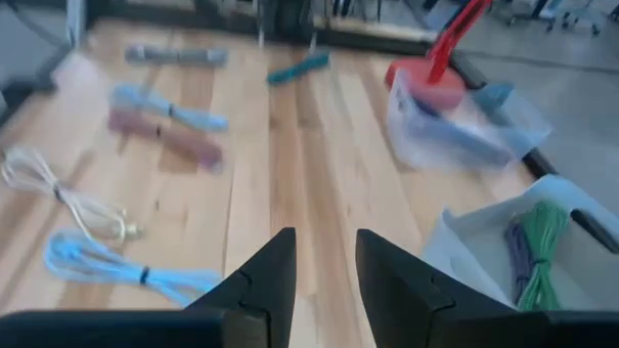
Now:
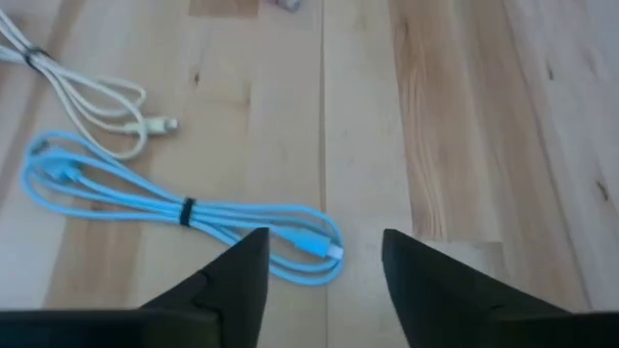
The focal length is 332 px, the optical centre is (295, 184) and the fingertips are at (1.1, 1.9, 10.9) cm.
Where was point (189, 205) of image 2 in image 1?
[147, 270]
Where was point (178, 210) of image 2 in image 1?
[139, 273]
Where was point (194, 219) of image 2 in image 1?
[150, 278]
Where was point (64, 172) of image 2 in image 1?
[72, 253]
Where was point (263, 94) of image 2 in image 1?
[195, 215]
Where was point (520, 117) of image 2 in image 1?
[331, 231]
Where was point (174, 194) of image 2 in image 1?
[137, 266]
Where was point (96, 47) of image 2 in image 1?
[99, 185]
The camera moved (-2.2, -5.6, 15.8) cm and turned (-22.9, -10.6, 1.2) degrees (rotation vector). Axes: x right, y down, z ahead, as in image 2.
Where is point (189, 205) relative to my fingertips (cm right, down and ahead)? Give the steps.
Same point in image 1: (147, 270)
Lens distortion: small
Corrected for the turn = (147, 270) rotated by (22.9, 10.6, -1.2) degrees = (219, 136)
Disparity in y = 136 - 205 = -69 px
Pixels from centre = 136 - 184 = -48 px
Depth = (focal length × move down - pixels from centre × move ahead) / disparity = (332 × (-5.6) - (-48) × 15.8) / (-69) = (-1859.2 - (-758.4)) / (-69) = -1100.8 / (-69) = 16.0 cm
Right of the camera = (x - centre x) × depth / focal length = (189 - 295) × 16.0 / 332 = -5.1 cm
Down from the camera = (y - centre y) × depth / focal length = (205 - 184) × 16.0 / 332 = 1.0 cm
From the fingertips = (right, down, depth) - fingertips = (-5.1, 1.0, 16.0) - (1.1, 1.9, 10.9) = (-6.2, -0.9, 5.1) cm
If I closed now, would that point be between the fingertips? no
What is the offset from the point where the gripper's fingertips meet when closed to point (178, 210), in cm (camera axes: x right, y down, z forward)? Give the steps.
Same point in image 1: (139, 273)
Lens distortion: small
Corrected for the turn = (139, 273) rotated by (22.9, 10.6, -1.2) degrees = (213, 139)
Disparity in y = 139 - 210 = -71 px
Pixels from centre = 139 - 184 = -45 px
Depth = (focal length × move down - pixels from centre × move ahead) / disparity = (332 × (-5.6) - (-45) × 15.8) / (-71) = (-1859.2 - (-711)) / (-71) = -1148.2 / (-71) = 16.2 cm
Right of the camera = (x - centre x) × depth / focal length = (178 - 295) × 16.2 / 332 = -5.7 cm
Down from the camera = (y - centre y) × depth / focal length = (210 - 184) × 16.2 / 332 = 1.3 cm
From the fingertips = (right, down, depth) - fingertips = (-5.7, 1.3, 16.2) - (1.1, 1.9, 10.9) = (-6.8, -0.6, 5.3) cm
If I closed now, would that point be between the fingertips? no
